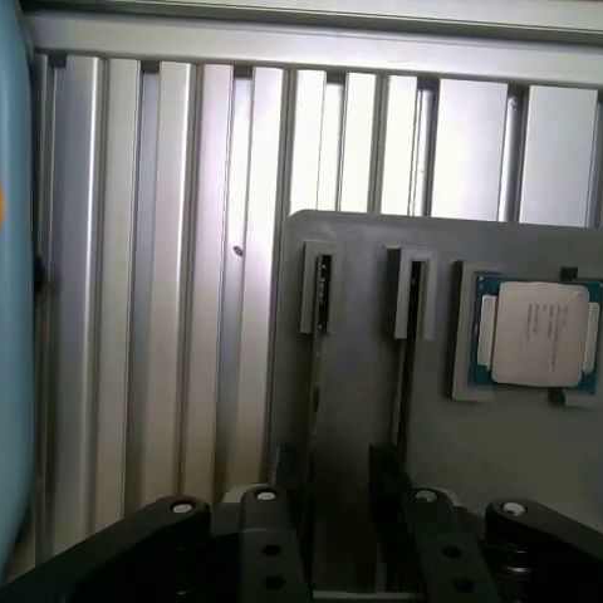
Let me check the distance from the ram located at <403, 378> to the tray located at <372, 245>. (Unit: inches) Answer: Somewhere around 2.3 inches.
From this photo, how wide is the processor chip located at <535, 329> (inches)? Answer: I'd say 1.5 inches.
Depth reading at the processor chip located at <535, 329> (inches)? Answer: Close to 7.8 inches.
